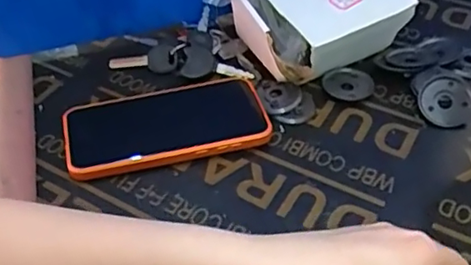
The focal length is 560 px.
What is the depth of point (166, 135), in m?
0.455
